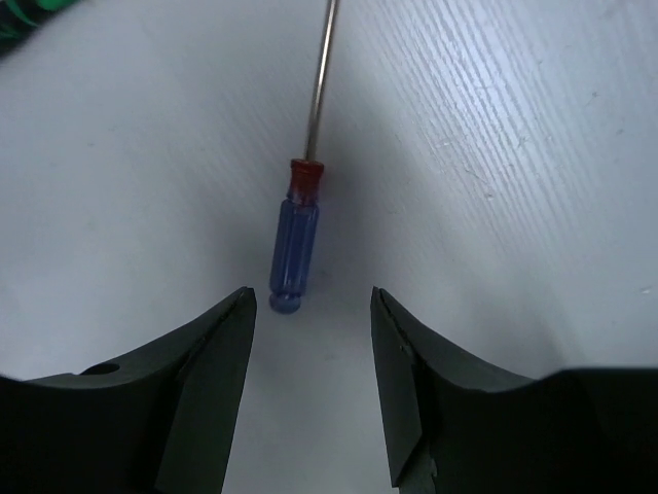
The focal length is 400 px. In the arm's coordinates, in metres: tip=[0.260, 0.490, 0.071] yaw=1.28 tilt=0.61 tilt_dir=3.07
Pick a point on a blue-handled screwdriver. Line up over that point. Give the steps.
Blue-handled screwdriver: at (293, 248)
Where the gripper would land: (332, 258)
Error right in the picture ≈ -0.016 m
Error up in the picture ≈ 0.008 m
Picture right, in the arm's axes = (cos(yaw), sin(yaw)) = (cos(1.28), sin(1.28)) = (0.287, 0.958)
Picture up, in the arm's axes = (-sin(yaw), cos(yaw)) = (-0.958, 0.287)
Move = error right × picture right + error up × picture up = -0.016 × (0.287, 0.958) + 0.008 × (-0.958, 0.287) = (-0.012, -0.013) m
Goal = tip + move = (0.260, 0.490) + (-0.012, -0.013) = (0.248, 0.477) m
Distance to move = √((-0.012)² + (-0.013)²) = 0.018 m
Lined up to begin with (within 0.02 m)? 0.018 < 0.02, so yes
